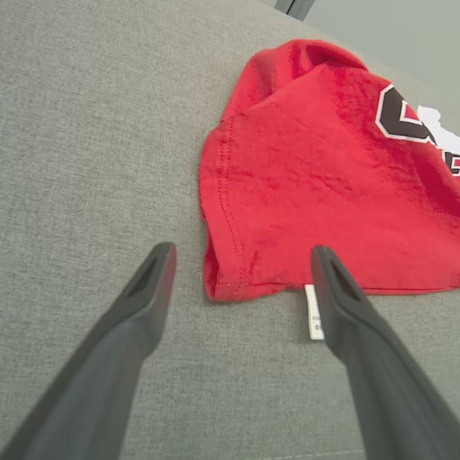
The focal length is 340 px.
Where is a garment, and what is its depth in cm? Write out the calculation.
Position in the image: (326, 170)
Edges: (378, 294), (385, 80)
Span in the image = sqrt((385 - 378)**2 + (294 - 80)**2) = 214 px
True span ~ 15.9 cm
Distance = focal length * true span / span in the image = 340 * 15.9 / 214 = 25.3 cm
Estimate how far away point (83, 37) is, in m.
0.227
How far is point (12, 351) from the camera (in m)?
0.140
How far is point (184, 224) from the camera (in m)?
0.192
